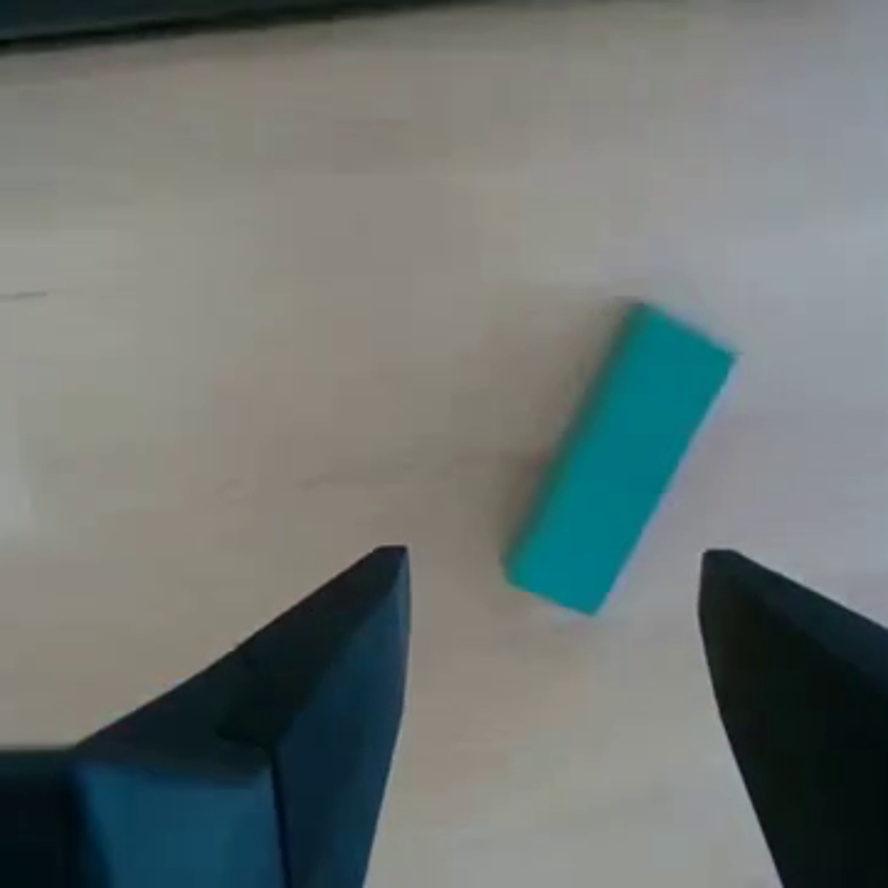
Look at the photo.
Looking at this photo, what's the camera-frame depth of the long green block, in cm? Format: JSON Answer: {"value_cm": 18.8}
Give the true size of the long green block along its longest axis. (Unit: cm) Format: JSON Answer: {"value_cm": 7.3}
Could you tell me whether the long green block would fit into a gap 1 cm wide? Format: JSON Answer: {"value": false}
